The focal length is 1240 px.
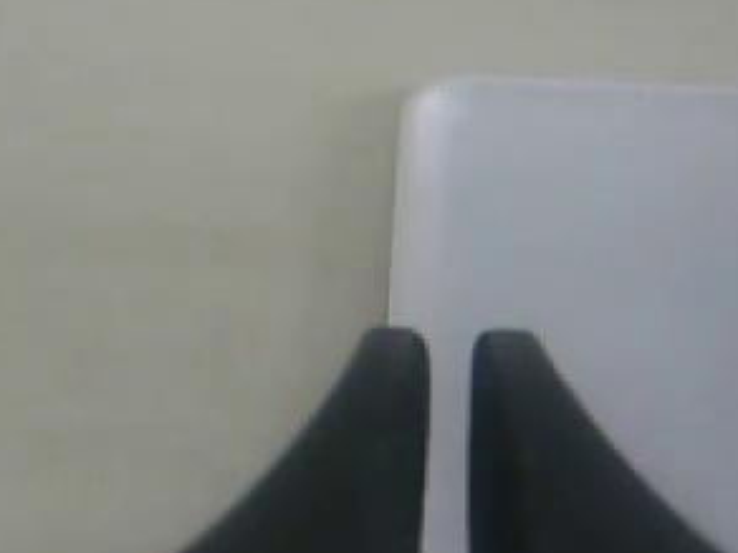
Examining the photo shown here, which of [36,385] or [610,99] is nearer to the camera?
[36,385]

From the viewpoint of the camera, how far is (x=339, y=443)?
9.4cm

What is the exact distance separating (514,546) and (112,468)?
0.971 ft

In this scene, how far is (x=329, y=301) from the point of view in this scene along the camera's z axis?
1.381ft

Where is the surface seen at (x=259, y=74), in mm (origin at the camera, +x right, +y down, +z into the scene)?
(-47, -87, 533)

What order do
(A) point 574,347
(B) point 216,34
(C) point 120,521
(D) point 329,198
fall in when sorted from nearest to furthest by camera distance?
(C) point 120,521 < (A) point 574,347 < (D) point 329,198 < (B) point 216,34

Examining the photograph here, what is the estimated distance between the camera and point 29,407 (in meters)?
0.383

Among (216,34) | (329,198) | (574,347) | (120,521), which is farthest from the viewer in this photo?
(216,34)

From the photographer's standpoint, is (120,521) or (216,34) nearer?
(120,521)

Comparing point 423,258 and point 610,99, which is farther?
point 610,99

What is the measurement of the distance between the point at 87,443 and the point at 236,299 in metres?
0.072

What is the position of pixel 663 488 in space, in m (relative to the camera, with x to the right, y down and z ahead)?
(0.084, 0.060, 0.360)

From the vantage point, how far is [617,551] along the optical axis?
7.8 cm

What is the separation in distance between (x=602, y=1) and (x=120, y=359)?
12.47 inches

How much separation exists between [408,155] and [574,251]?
81 millimetres

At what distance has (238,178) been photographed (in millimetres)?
474

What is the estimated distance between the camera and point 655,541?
8.0 centimetres

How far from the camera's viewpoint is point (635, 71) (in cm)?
54.1

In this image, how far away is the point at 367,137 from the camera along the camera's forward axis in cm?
49.7

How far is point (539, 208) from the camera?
1.511 feet

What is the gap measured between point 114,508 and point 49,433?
3.6 cm

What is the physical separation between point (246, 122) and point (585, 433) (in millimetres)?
421

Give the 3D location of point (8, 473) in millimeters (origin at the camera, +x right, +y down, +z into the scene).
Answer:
(-99, 53, 365)
